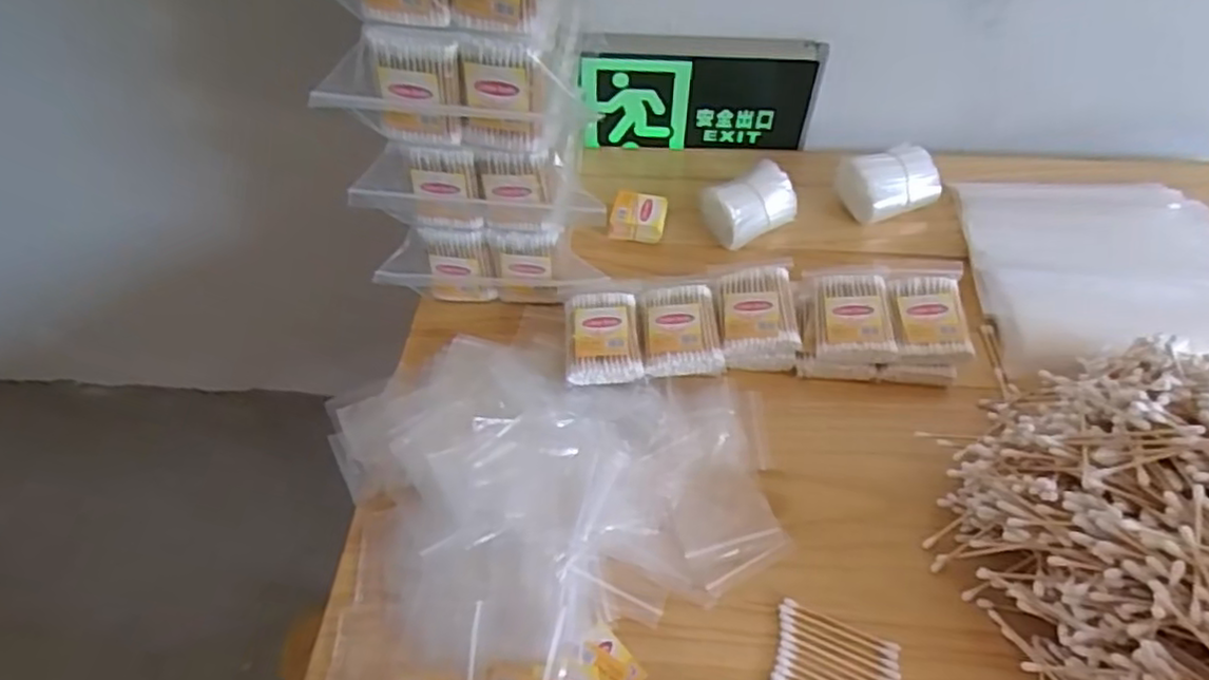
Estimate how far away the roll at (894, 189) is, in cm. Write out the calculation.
Edges: (839, 198), (936, 165)
Actual span ≈ 9.0 cm
Apparent span = √((936 − 839)² + (198 − 165)²) = 102 px
Focal length ≈ 720 px
Distance = focal length × actual span / apparent span = 720 × 9.0 / 102 = 63.5 cm
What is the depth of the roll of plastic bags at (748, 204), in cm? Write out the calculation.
Edges: (707, 227), (792, 183)
Actual span ≈ 8.4 cm
Apparent span = √((792 − 707)² + (227 − 183)²) = 96 px
Distance = focal length × actual span / apparent span = 720 × 8.4 / 96 = 63.0 cm
